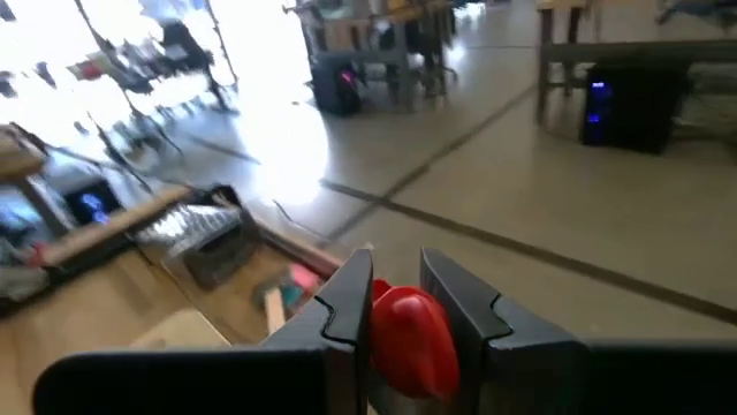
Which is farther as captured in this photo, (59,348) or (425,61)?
(425,61)

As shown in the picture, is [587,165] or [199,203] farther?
[587,165]

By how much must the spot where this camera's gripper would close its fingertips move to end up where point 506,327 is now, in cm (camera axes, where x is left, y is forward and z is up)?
(-1.3, -4.6, -0.2)

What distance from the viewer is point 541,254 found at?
1715 millimetres

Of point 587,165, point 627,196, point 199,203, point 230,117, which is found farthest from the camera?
point 230,117

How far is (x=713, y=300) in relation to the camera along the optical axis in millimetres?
1364

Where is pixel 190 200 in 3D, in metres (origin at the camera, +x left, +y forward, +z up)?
(0.359, 0.760, 0.008)

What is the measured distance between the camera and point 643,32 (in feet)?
8.51

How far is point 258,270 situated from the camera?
1.908ft

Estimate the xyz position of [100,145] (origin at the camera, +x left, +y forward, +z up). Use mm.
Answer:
(2541, 3541, 552)

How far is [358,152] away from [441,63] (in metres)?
1.33

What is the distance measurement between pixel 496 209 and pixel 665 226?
29.66 inches

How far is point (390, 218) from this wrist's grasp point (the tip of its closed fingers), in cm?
205.9

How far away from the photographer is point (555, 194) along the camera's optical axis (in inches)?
81.93

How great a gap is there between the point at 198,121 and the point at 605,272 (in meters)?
4.44

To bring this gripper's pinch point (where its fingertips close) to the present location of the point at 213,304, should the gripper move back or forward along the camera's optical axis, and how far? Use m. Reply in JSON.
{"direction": "forward", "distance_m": 0.423}

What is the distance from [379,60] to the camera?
11.194ft

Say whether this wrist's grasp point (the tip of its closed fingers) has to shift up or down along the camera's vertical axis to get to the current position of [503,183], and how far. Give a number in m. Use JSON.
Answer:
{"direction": "up", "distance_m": 0.139}

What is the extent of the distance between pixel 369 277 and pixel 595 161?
2.62 meters

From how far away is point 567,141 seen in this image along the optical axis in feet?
8.38

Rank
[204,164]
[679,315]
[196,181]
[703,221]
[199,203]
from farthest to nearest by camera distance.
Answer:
[204,164] > [196,181] > [703,221] > [679,315] > [199,203]

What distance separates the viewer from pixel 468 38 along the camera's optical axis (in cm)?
495.4

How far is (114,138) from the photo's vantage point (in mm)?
3617

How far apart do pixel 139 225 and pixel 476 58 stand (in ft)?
15.00

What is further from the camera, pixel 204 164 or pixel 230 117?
pixel 230 117

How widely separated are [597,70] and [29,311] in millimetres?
2731

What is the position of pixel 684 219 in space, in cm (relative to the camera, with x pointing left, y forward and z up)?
(-148.6, 173.3, -7.4)
